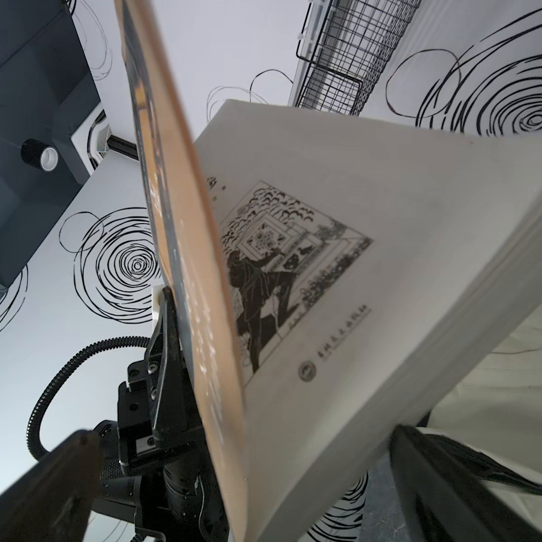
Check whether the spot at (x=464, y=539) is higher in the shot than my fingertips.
No.
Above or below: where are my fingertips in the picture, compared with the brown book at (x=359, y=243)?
Below.
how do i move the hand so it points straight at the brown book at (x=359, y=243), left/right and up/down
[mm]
Right: 34 millimetres and up: 54 millimetres.
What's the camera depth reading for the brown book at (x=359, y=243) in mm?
Around 91 millimetres.
